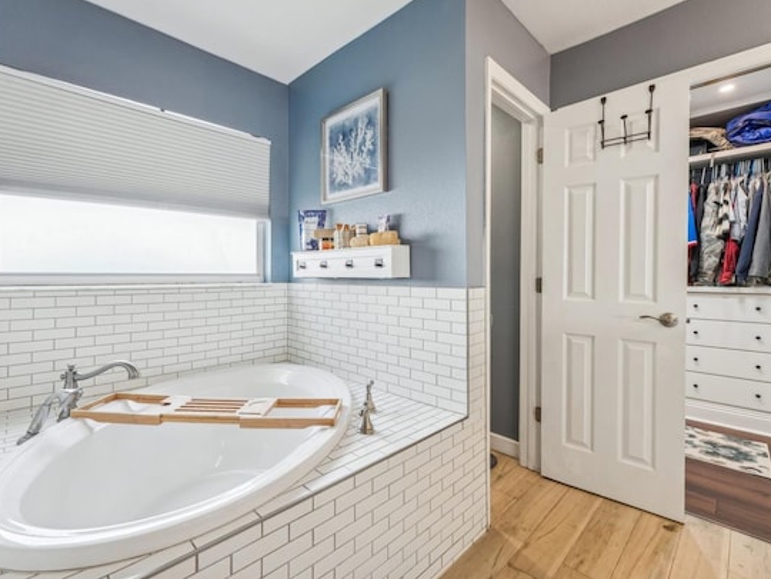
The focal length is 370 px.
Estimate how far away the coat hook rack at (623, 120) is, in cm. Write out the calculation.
Opposite edges: (649, 84), (649, 141)
True size ≈ 28.2 cm
Size in the image = 141 - 84 = 57 px
Distance from the camera = focal length * true size / size in the image = 370 * 28.2 / 57 = 183.1 cm
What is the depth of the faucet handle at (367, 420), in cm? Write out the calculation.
Opposite edges: (365, 402), (370, 435)
True size ≈ 12.9 cm
Size in the image = sqrt((370 - 365)^2 + (435 - 402)^2) = 33 px
Distance from the camera = focal length * true size / size in the image = 370 * 12.9 / 33 = 144.6 cm
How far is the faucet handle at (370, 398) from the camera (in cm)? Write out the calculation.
Opposite edges: (369, 379), (373, 414)
True size ≈ 14.5 cm
Size in the image = sqrt((373 - 369)^2 + (414 - 379)^2) = 35 px
Distance from the camera = focal length * true size / size in the image = 370 * 14.5 / 35 = 153.3 cm
